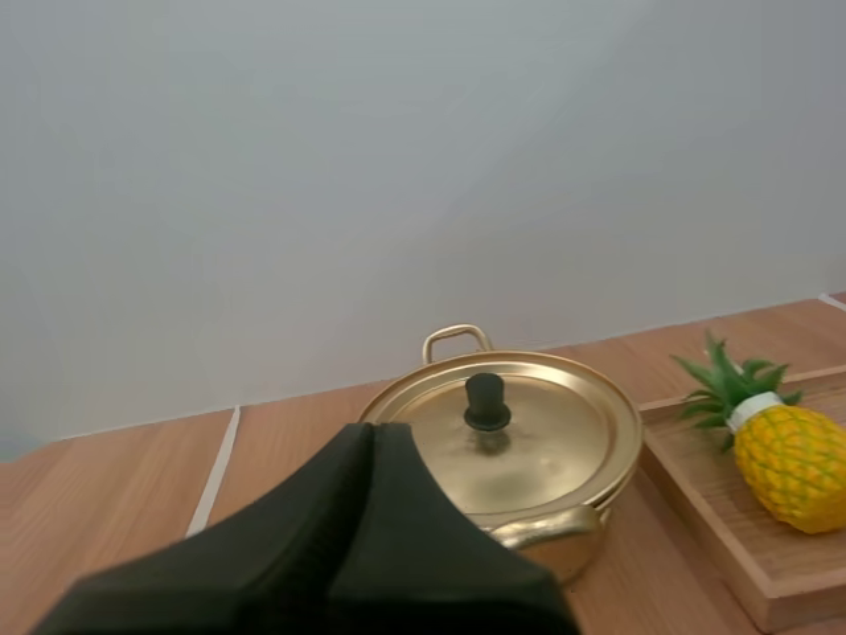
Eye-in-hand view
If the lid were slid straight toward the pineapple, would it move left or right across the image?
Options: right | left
right
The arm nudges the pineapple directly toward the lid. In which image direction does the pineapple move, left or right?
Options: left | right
left
